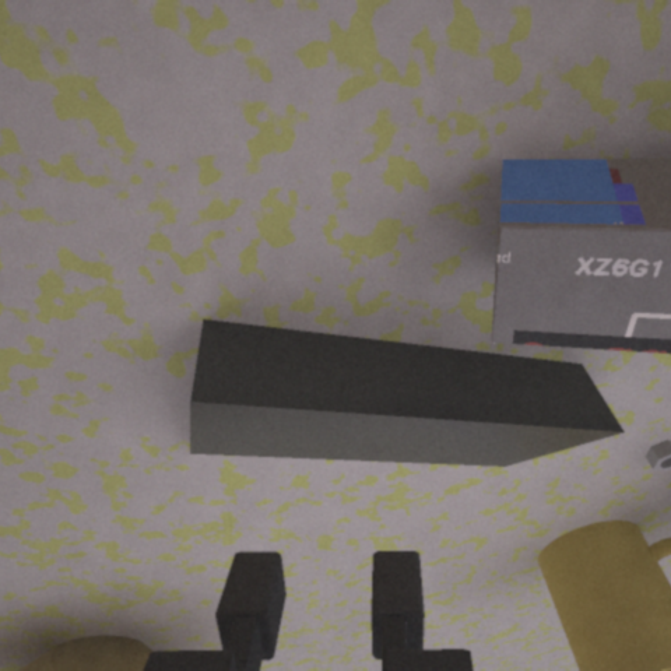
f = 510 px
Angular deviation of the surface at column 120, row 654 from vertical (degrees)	49 degrees
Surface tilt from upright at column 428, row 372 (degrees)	0 degrees
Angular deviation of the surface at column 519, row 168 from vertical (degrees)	0 degrees
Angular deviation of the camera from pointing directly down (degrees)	42 degrees
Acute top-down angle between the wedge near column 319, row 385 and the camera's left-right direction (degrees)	13 degrees
